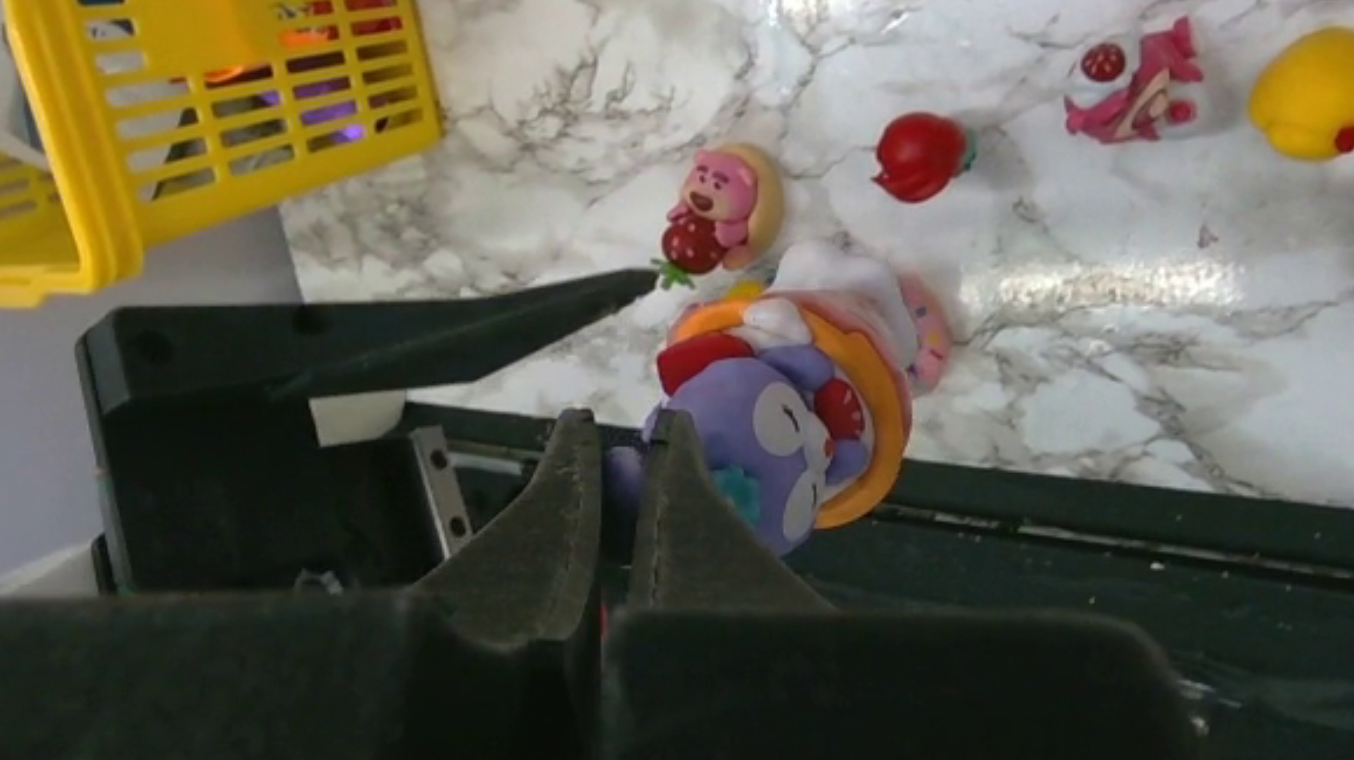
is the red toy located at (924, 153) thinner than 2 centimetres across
No
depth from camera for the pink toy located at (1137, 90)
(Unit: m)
The pink toy located at (1137, 90) sits about 0.306 metres away.
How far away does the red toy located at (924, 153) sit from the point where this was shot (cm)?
36.3 centimetres or so.
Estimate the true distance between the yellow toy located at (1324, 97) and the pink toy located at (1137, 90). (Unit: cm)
About 5.3 centimetres.
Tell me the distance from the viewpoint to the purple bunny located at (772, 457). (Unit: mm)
Around 156 millimetres.
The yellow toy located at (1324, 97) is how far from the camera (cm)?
27.3 centimetres.
